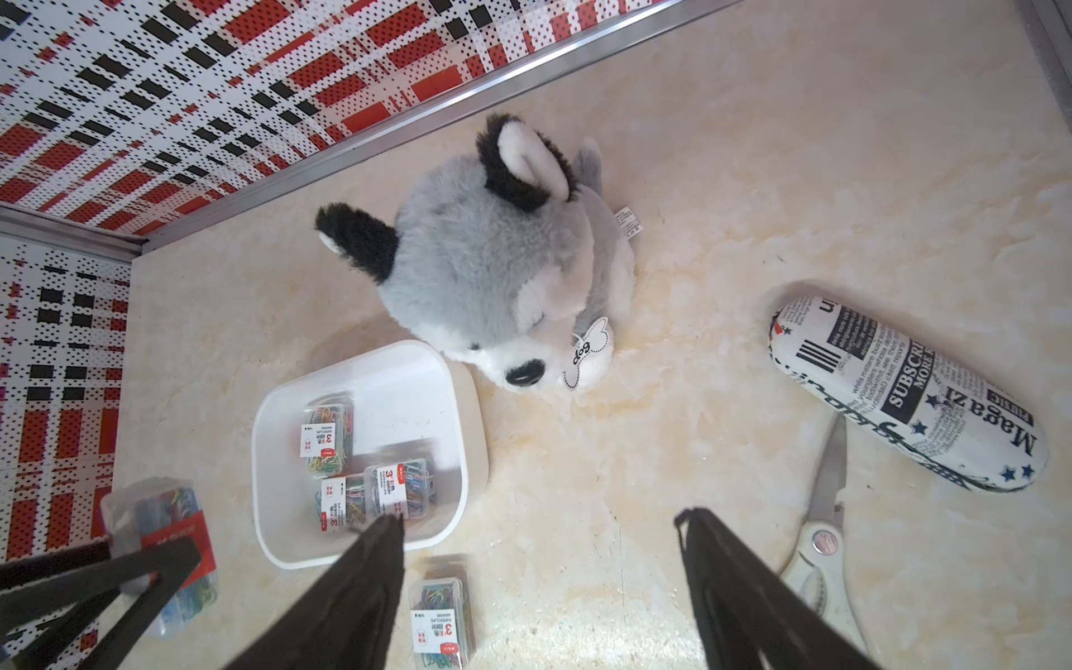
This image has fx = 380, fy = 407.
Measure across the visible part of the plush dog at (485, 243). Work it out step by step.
Real size ≈ 11.7 cm
Edges: (443, 165), (560, 379)
Size in the image = √((560 − 443)² + (379 − 165)²) = 244 px
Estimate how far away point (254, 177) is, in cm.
59.1
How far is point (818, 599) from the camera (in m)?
0.266
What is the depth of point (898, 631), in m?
0.253
